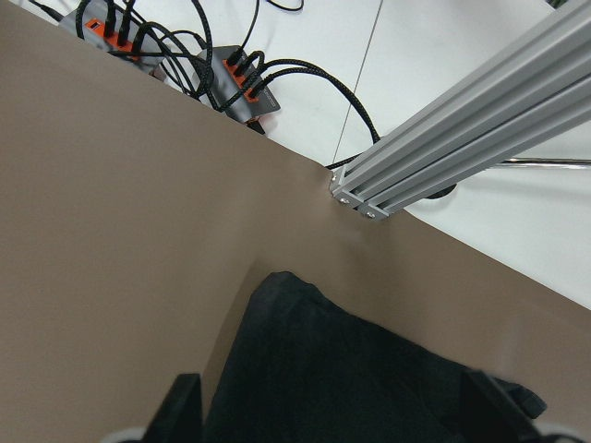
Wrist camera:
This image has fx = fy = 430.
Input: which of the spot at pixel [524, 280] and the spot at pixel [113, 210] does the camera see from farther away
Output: spot at pixel [524, 280]
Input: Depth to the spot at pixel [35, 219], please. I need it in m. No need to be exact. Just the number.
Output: 0.32
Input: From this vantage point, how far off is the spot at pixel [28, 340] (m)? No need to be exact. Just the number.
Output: 0.30
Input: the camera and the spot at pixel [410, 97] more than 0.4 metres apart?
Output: Yes
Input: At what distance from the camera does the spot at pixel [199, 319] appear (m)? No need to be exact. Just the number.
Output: 0.35
